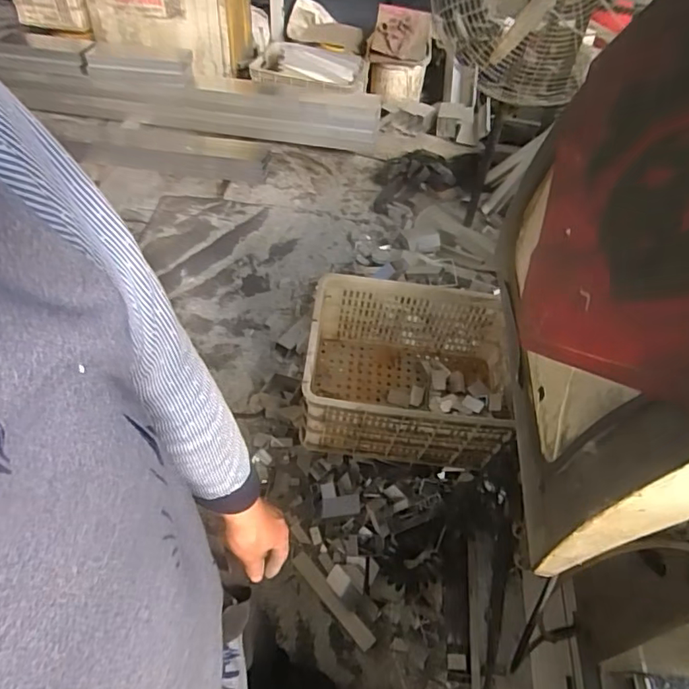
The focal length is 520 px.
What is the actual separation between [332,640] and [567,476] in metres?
0.968

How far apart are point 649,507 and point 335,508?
0.993m

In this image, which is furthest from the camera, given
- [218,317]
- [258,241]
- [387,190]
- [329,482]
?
[387,190]

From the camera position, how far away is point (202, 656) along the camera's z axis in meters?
0.305

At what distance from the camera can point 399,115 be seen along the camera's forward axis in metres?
2.308

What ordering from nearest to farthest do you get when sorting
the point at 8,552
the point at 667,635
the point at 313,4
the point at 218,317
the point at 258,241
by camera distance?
the point at 8,552, the point at 667,635, the point at 218,317, the point at 258,241, the point at 313,4

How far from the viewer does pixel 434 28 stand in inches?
87.90

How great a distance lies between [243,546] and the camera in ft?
1.982

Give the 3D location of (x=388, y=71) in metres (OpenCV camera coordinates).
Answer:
(0.190, -1.181, 2.268)

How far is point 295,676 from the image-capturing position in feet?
3.807

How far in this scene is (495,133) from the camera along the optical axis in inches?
87.41

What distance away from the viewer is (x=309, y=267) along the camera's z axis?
1.978 meters

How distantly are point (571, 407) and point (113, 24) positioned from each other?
2.511 metres

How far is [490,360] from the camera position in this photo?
1338 mm

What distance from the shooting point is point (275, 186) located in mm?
2202

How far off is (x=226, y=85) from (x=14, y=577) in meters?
2.268

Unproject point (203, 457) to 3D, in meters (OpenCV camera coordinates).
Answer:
(-0.134, 0.107, 0.497)

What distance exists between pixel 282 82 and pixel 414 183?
66.7 centimetres

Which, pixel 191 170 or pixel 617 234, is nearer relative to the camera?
pixel 617 234

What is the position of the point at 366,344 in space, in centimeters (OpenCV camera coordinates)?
(5.8, -0.1, 138.5)

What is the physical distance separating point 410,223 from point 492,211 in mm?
318

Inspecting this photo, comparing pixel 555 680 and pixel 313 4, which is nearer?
pixel 555 680
